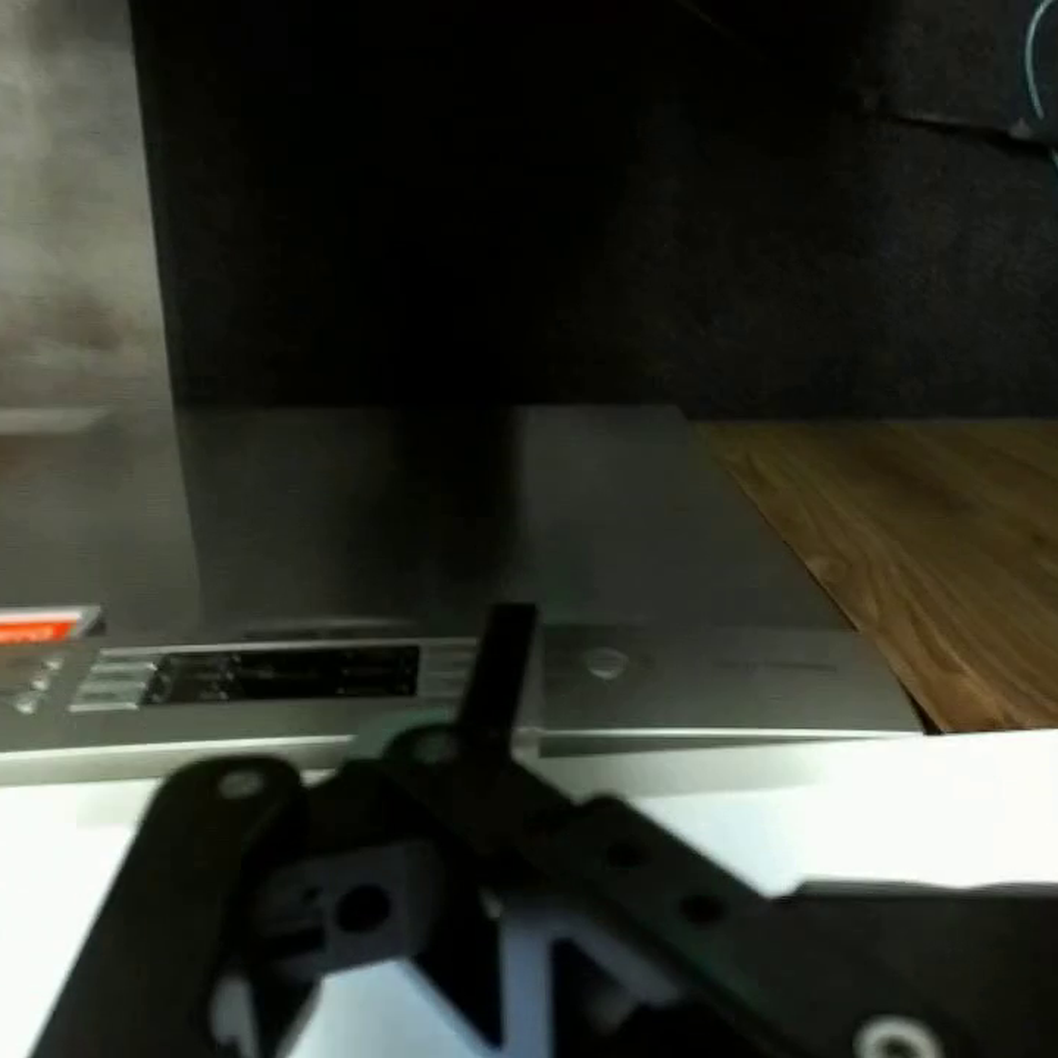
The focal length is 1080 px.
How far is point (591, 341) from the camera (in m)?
1.121
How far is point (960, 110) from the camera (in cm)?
109.3
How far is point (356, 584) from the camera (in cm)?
62.2
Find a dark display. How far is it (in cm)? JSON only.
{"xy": [359, 670], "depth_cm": 50.9}
